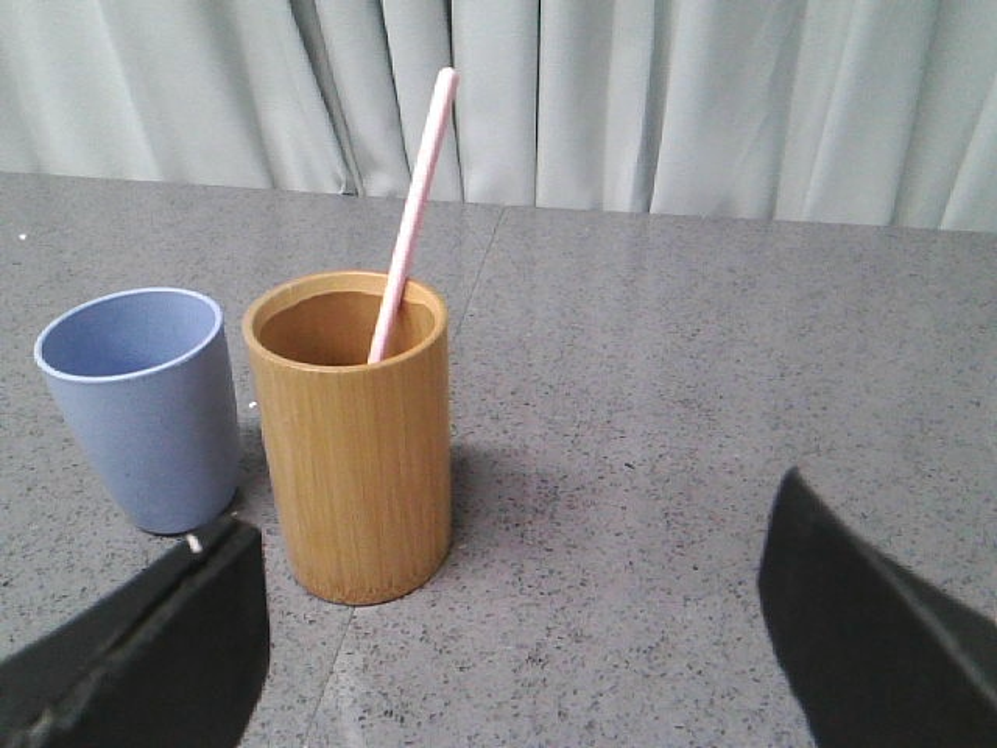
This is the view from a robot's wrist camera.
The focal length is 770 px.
Query: How far above or below the gripper's pointing line is the pale pink chopstick in the wrist camera image? (in inches)
Result: up 2.0 in
Query: What distance lies between the cup at 161,335 and the tips of the gripper? (in inches)
Result: 12.6 in
Query: Would the pale pink chopstick remain out ahead of the end effector after it moves 17 in forward? Return a boolean.
Result: false
Query: Left or right: which way must the jaws travel to line up with the pale pink chopstick?
Result: left
